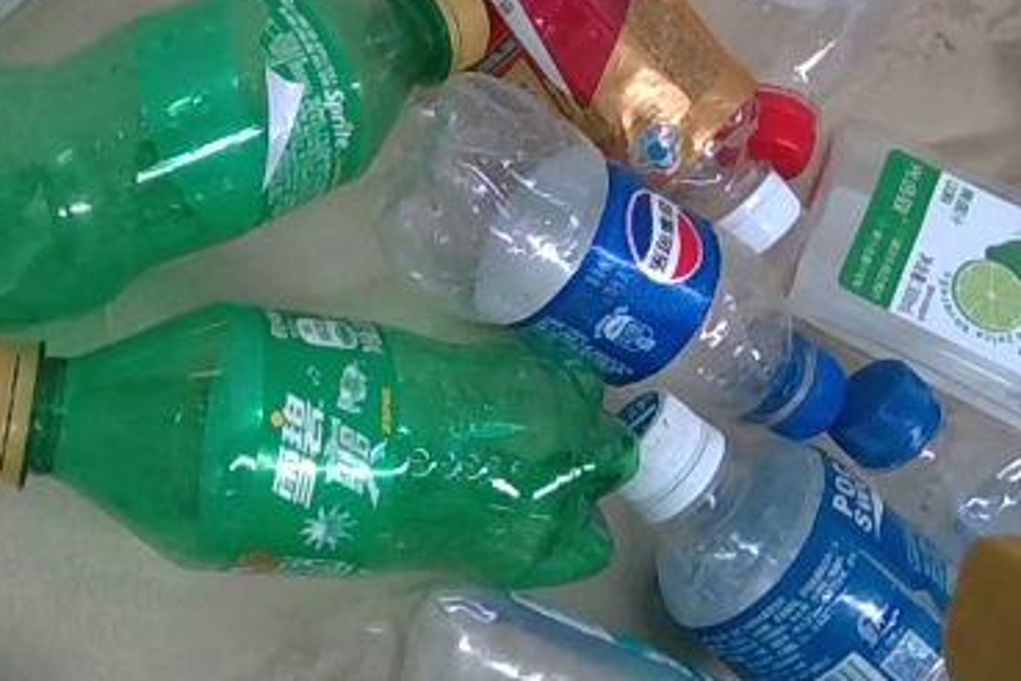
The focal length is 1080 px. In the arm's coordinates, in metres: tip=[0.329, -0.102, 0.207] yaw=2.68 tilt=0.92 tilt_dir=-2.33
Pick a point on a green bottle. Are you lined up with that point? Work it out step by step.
Green bottle: at (325, 438)
Going straight down, the gripper lands at: (102, 636)
Offset right in the image ~ 0.034 m
Offset up in the image ~ 0.039 m
Image right, in the arm's axes = (cos(yaw), sin(yaw)) = (cos(2.68), sin(2.68)) = (-0.895, 0.445)
Image up, in the arm's axes = (-sin(yaw), cos(yaw)) = (-0.445, -0.895)
Move = offset right * image right + offset up * image up = 0.034 * (-0.895, 0.445) + 0.039 * (-0.445, -0.895) = (-0.048, -0.020) m
Goal = tip + move = (0.329, -0.102) + (-0.048, -0.020) = (0.281, -0.122) m
Length of the move = sqrt((-0.048)**2 + (-0.020)**2) = 0.052 m
Lined up (within 0.02 m)? 0.052 >= 0.02, so no
